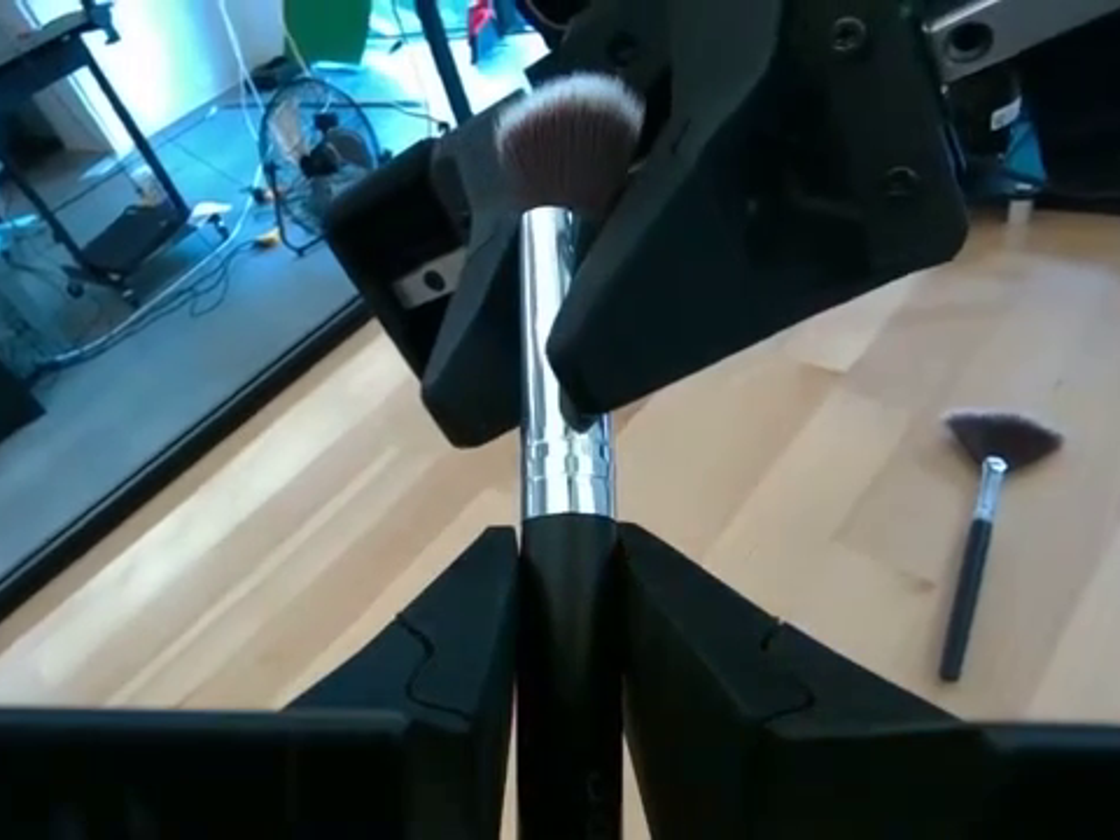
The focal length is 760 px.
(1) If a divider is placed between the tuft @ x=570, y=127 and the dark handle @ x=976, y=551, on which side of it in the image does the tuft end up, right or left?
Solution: left
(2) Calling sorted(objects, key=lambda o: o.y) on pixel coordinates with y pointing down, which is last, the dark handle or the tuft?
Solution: the dark handle
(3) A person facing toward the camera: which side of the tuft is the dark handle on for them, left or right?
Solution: left
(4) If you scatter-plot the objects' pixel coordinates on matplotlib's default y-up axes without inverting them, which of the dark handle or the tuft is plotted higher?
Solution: the dark handle
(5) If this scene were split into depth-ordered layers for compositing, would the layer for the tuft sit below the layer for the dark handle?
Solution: no
